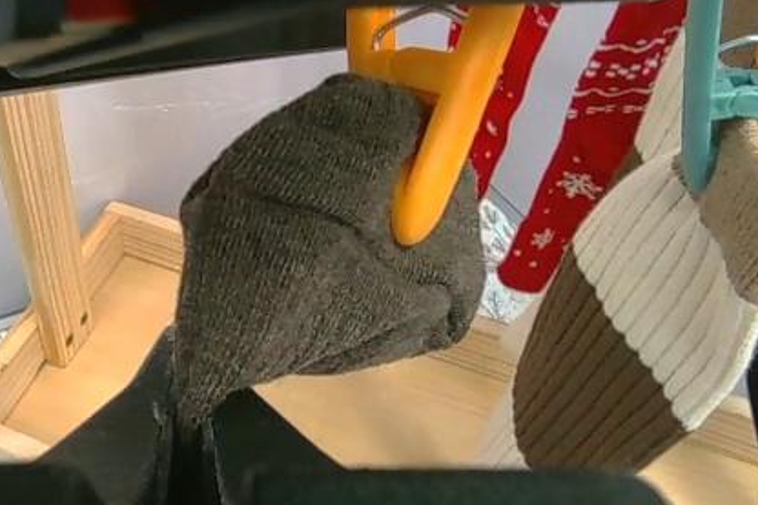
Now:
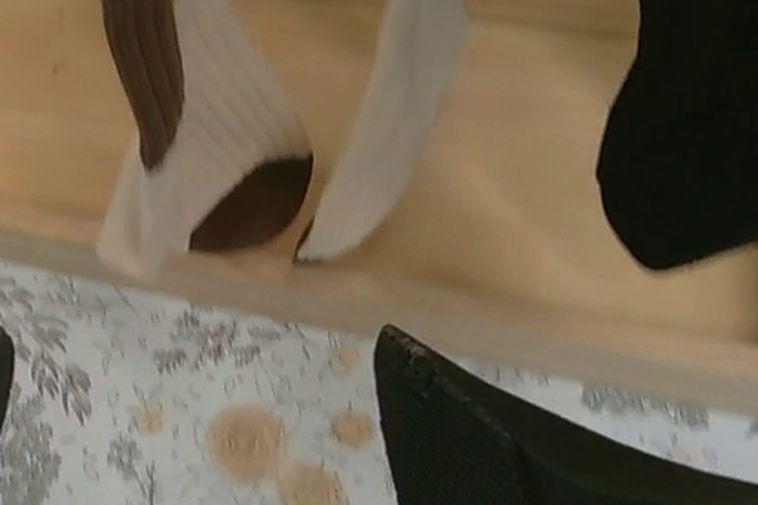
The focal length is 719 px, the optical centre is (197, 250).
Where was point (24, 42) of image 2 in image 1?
hidden
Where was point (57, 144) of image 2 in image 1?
hidden
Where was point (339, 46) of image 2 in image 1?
[456, 403]
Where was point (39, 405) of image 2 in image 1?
out of view
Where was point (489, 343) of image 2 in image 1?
out of view
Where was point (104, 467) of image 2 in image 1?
out of view
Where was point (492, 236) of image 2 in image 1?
out of view
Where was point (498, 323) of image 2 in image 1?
out of view
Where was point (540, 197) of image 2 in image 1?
out of view
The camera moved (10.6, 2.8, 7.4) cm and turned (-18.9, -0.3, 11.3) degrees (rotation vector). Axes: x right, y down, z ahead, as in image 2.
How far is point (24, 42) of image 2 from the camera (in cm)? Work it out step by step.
Match in image 1: hidden, so can't triangulate
Depth by eye: about 48.7 cm
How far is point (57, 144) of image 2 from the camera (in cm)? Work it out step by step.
Match in image 1: hidden, so can't triangulate
Depth by eye: about 44.9 cm
